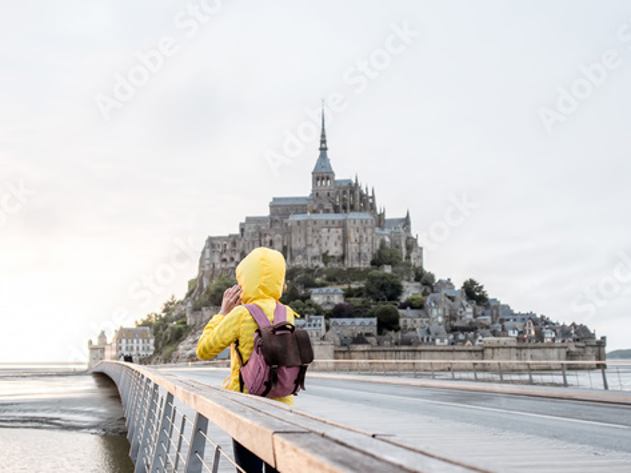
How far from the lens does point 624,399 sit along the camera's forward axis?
14.9 m

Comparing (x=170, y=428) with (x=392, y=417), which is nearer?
(x=170, y=428)

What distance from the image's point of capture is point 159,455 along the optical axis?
5841 mm

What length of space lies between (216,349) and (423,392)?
15.1 metres

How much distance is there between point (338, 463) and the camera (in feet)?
5.06

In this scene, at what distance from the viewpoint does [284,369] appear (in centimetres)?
422

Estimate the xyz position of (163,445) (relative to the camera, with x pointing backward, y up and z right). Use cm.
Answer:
(-577, -166, -120)

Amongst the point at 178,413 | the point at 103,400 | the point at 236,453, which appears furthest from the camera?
the point at 103,400

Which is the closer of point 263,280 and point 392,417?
point 263,280

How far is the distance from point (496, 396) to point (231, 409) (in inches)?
605

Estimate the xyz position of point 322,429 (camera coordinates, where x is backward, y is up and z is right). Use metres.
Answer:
(-2.12, -0.55, 0.02)

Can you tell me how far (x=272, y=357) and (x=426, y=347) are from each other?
212 ft

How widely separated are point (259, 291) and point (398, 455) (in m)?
2.72

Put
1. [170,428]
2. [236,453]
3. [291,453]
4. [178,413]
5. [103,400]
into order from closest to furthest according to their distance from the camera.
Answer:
1. [291,453]
2. [236,453]
3. [170,428]
4. [178,413]
5. [103,400]

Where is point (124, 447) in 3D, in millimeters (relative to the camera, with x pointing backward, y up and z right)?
(-14483, -4220, -3806)

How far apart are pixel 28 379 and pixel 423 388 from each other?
51092 millimetres

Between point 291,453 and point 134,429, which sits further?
point 134,429

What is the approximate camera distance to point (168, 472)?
6366 millimetres

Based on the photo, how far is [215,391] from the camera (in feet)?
12.6

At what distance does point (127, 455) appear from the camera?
1330 cm

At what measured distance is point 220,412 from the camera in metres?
2.88

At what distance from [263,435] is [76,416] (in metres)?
19.9

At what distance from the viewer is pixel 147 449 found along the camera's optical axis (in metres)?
8.17
